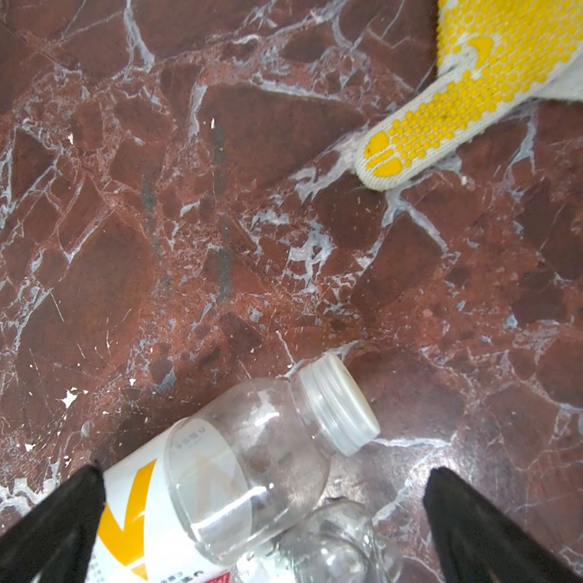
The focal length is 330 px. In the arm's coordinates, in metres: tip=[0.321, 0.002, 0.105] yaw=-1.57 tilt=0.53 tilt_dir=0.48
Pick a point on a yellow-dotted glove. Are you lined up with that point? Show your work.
Yellow-dotted glove: pixel (506, 43)
Going straight down, the gripper lands at: (286, 418)
Gap right in the picture ≈ 0.096 m
Gap up in the picture ≈ 0.155 m
Picture right, in the arm's axes = (cos(yaw), sin(yaw)) = (cos(-1.57), sin(-1.57)) = (0.001, -1.000)
Picture up, in the arm's axes = (-sin(yaw), cos(yaw)) = (1.000, 0.001)
Move = gap right · picture right + gap up · picture up = 0.096 · (0.001, -1.000) + 0.155 · (1.000, 0.001) = (0.155, -0.096) m
New position = tip + move = (0.321, 0.002) + (0.155, -0.096) = (0.476, -0.094) m
Length of the move = √(0.155² + (-0.096)²) = 0.182 m
Lined up (within 0.02 m)? 0.182 ≥ 0.02, so no
